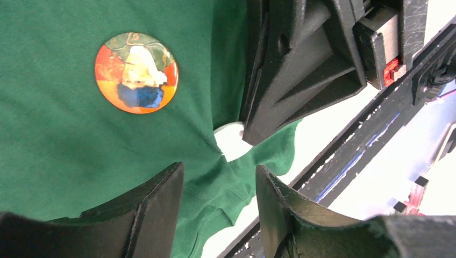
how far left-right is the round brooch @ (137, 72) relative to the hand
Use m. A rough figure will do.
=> Left: 0.05 metres
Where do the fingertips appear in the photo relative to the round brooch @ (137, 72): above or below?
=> Below
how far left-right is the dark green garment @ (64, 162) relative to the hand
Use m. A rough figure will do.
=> Left: 0.09 metres
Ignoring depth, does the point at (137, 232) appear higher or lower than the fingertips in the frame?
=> Lower
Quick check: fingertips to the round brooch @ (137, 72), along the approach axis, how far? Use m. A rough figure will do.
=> 0.03 metres
